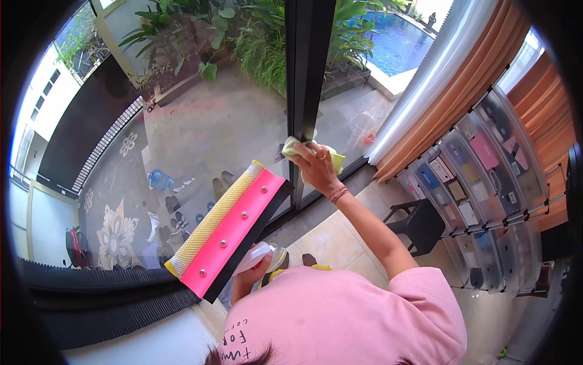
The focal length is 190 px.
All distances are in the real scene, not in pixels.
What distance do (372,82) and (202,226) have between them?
281.3 centimetres

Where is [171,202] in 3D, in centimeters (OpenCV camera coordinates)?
(-145.3, 15.5, 182.8)

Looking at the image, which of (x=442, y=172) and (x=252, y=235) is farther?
(x=442, y=172)

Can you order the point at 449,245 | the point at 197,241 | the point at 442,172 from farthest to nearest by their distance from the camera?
the point at 449,245, the point at 442,172, the point at 197,241

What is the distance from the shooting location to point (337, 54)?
1.926m

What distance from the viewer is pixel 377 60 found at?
97.67 inches

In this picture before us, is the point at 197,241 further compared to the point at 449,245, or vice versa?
the point at 449,245

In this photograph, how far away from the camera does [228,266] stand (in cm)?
24.6

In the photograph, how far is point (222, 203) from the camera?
0.927 ft

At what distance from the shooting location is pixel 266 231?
132.1 cm

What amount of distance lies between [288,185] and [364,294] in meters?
0.220

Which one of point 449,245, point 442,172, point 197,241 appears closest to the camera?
point 197,241

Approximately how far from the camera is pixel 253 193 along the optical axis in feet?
1.051

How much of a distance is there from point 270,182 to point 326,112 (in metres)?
2.156

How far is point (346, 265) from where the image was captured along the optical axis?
4.194 feet

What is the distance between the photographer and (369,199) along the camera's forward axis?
1.413m

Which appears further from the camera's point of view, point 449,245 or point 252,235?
point 449,245

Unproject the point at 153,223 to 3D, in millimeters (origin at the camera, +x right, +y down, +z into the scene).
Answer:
(-1805, 439, 1842)

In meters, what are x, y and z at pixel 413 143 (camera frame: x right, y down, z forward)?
(0.737, -0.284, 0.986)

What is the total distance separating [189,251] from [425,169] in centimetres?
134.1

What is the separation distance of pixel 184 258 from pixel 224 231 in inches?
3.13

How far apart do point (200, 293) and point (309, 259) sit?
114.8 centimetres

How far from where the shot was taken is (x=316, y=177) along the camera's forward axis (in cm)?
44.8
